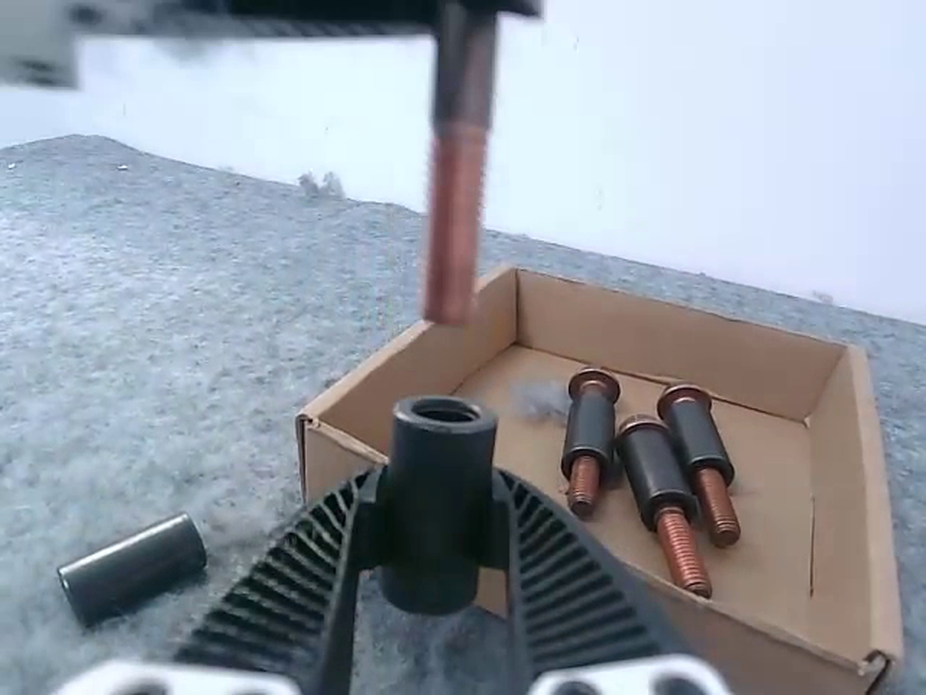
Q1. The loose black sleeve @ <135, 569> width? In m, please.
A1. 0.019 m.

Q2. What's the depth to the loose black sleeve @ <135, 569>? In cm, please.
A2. 18.7 cm.

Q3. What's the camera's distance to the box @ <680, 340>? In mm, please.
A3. 284 mm.

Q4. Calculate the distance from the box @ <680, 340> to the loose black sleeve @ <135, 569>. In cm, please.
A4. 22.2 cm.

